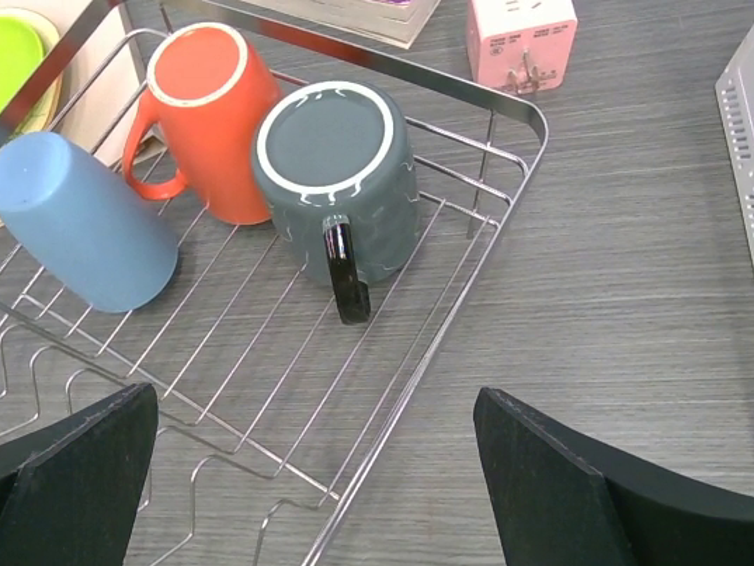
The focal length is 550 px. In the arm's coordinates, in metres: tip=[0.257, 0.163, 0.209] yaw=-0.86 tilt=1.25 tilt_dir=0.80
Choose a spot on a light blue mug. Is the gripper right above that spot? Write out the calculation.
Light blue mug: at (73, 214)
Going straight down, the gripper lands at: (396, 482)
Error right in the picture ≈ -0.151 m
Error up in the picture ≈ 0.126 m
Picture right, in the arm's axes = (cos(yaw), sin(yaw)) = (cos(-0.86), sin(-0.86)) = (0.652, -0.758)
Picture up, in the arm's axes = (-sin(yaw), cos(yaw)) = (0.758, 0.652)
Move = error right × picture right + error up × picture up = -0.151 × (0.652, -0.758) + 0.126 × (0.758, 0.652) = (-0.003, 0.197) m
Goal = tip + move = (0.257, 0.163) + (-0.003, 0.197) = (0.254, 0.360) m
Distance to move = √((-0.003)² + 0.197²) = 0.197 m
Lined up (within 0.02 m)? 0.197 ≥ 0.02, so no
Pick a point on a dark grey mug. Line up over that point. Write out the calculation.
Dark grey mug: at (332, 150)
Going straight down, the gripper lands at: (396, 482)
Error right in the picture ≈ -0.013 m
Error up in the picture ≈ 0.149 m
Picture right, in the arm's axes = (cos(yaw), sin(yaw)) = (cos(-0.86), sin(-0.86)) = (0.652, -0.758)
Picture up, in the arm's axes = (-sin(yaw), cos(yaw)) = (0.758, 0.652)
Move = error right × picture right + error up × picture up = -0.013 × (0.652, -0.758) + 0.149 × (0.758, 0.652) = (0.104, 0.107) m
Goal = tip + move = (0.257, 0.163) + (0.104, 0.107) = (0.361, 0.270) m
Distance to move = √(0.104² + 0.107²) = 0.149 m
Lined up to begin with (within 0.02 m)? 0.149 ≥ 0.02, so no
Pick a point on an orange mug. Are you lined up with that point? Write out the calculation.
Orange mug: at (211, 91)
Going straight down, the gripper lands at: (396, 482)
Error right in the picture ≈ -0.073 m
Error up in the picture ≈ 0.185 m
Picture right, in the arm's axes = (cos(yaw), sin(yaw)) = (cos(-0.86), sin(-0.86)) = (0.652, -0.758)
Picture up, in the arm's axes = (-sin(yaw), cos(yaw)) = (0.758, 0.652)
Move = error right × picture right + error up × picture up = -0.073 × (0.652, -0.758) + 0.185 × (0.758, 0.652) = (0.093, 0.176) m
Goal = tip + move = (0.257, 0.163) + (0.093, 0.176) = (0.350, 0.339) m
Distance to move = √(0.093² + 0.176²) = 0.199 m
Lined up (within 0.02 m)? 0.199 ≥ 0.02, so no
